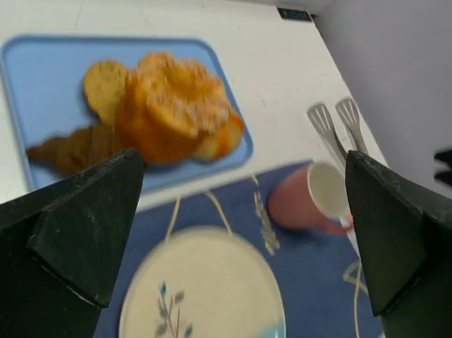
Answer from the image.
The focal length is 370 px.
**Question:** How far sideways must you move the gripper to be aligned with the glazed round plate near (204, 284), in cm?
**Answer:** 5.5 left

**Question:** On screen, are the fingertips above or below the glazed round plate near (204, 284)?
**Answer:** above

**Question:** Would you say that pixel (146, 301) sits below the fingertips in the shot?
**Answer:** yes

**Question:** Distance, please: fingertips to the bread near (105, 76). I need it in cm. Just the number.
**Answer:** 36.6

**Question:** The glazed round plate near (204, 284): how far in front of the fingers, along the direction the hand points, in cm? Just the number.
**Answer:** 3.9

